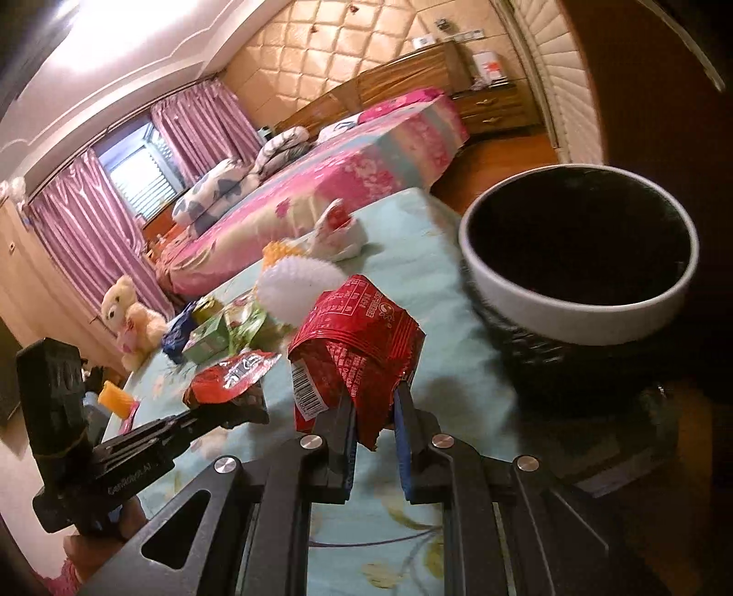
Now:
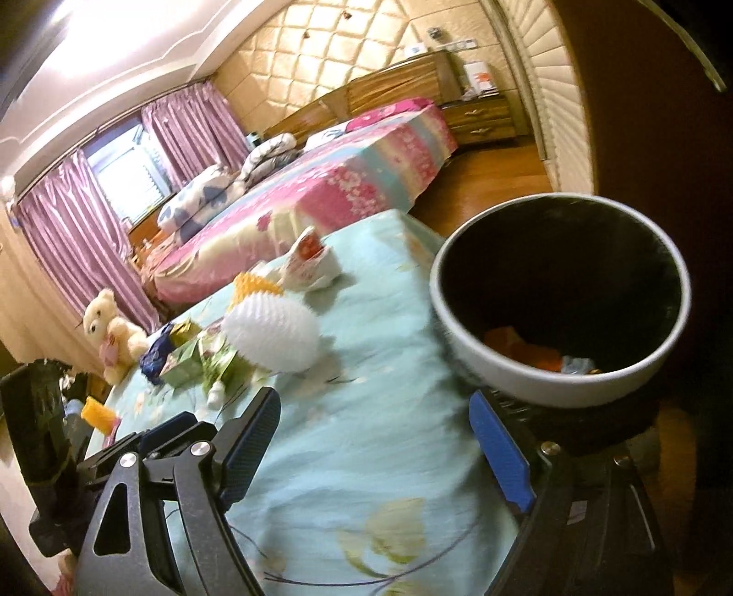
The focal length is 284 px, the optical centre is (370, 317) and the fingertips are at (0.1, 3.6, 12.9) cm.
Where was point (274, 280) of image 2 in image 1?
[303, 249]
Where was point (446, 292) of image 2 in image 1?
[475, 247]
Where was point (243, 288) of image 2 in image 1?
[273, 256]
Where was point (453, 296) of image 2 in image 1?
[481, 252]
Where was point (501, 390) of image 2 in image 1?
[531, 331]
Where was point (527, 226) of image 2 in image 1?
[546, 194]
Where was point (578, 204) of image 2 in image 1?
[592, 173]
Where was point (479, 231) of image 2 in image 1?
[502, 197]
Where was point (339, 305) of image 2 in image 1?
[368, 270]
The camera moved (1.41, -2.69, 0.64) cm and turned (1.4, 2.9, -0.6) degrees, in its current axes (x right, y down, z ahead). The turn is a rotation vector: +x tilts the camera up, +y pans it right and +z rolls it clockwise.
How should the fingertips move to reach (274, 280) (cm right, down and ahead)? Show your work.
In image 1: (303, 249)
Lens distortion: too large to triangulate
Estimated depth: about 31.8 cm
Right of the camera: about -11.2 cm
Down from the camera: about -4.3 cm
From the fingertips = (right, down, depth) - fingertips = (-11.2, -4.3, 31.8) - (0.1, 3.6, 12.9) = (-11.3, -7.9, 18.9) cm
Between the fingers? no
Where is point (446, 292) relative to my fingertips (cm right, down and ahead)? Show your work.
In image 1: (475, 247)
Lens distortion: too large to triangulate
Estimated depth: about 18.4 cm
Right of the camera: about 5.1 cm
Down from the camera: about -1.7 cm
From the fingertips = (right, down, depth) - fingertips = (5.1, -1.7, 18.4) - (0.1, 3.6, 12.9) = (5.0, -5.3, 5.5) cm
Between the fingers? no
